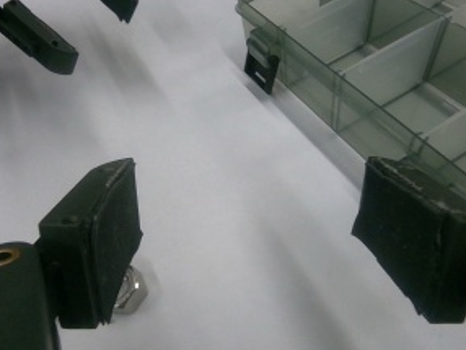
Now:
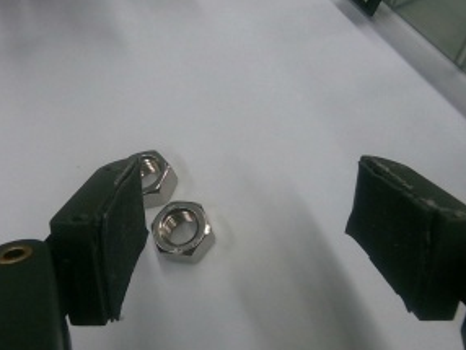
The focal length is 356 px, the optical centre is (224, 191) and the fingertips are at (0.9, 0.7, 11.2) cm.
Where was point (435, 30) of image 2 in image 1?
[315, 103]
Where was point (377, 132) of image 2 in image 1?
[288, 184]
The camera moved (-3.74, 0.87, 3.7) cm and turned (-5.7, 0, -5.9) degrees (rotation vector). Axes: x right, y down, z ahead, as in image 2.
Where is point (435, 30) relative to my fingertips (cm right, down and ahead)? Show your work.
In image 1: (315, 103)
Lens distortion: small
Without the rotation = (315, 103) rotated by (5.7, 0, 5.9) degrees = (328, 75)
Disparity in x = 328 − 435 = -107 px
Pixels from centre = 328 − 224 = 104 px
Depth = (focal length × move right − pixels from centre × move ahead) / disparity = (356 × (-3.74) − 104 × 3.7) / (-107) = (-1331.44 − 384.8) / (-107) = -1716.24 / (-107) = 16.0 cm
Right of the camera ≈ 9.6 cm
Down from the camera ≈ -7.4 cm
From the fingertips = (right, down, depth) − fingertips = (9.6, -7.4, 16.0) − (0.9, 0.7, 11.2) = (8.7, -8.1, 4.8) cm
Between the fingers? no
